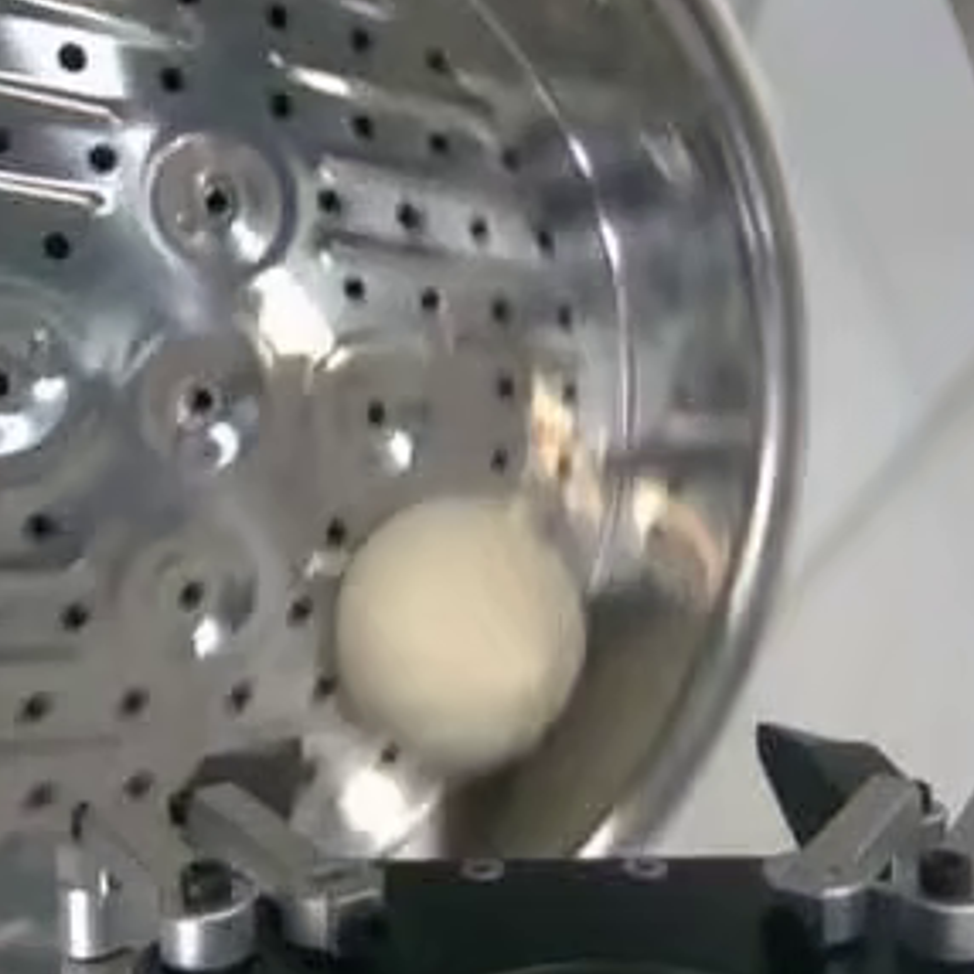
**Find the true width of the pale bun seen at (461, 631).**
Approx. 6.8cm.

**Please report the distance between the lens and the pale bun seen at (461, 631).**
Approx. 30.0cm.

